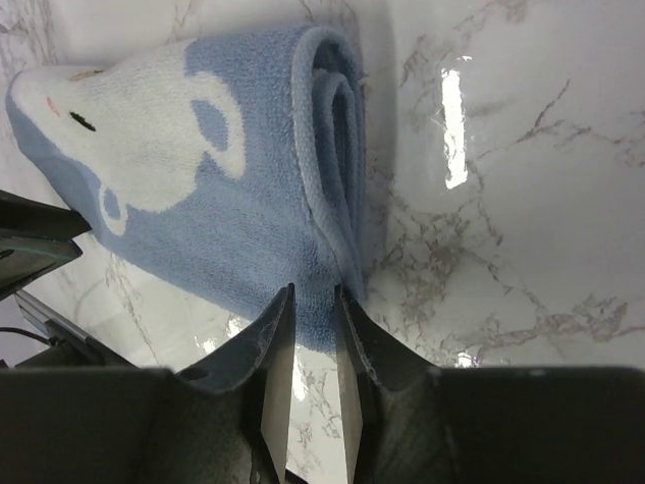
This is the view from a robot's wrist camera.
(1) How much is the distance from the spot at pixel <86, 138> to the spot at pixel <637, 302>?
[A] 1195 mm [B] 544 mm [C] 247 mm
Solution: C
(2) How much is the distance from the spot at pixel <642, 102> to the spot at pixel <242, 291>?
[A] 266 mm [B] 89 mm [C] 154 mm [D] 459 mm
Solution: C
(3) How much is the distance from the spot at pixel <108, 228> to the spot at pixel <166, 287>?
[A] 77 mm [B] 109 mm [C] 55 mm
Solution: C
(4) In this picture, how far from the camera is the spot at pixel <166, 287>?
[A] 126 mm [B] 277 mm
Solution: B
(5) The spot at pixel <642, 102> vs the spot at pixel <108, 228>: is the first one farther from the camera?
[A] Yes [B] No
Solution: B
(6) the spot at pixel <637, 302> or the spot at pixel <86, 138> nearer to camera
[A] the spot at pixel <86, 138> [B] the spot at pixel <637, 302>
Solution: B
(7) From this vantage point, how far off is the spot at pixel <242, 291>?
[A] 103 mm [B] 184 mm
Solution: B
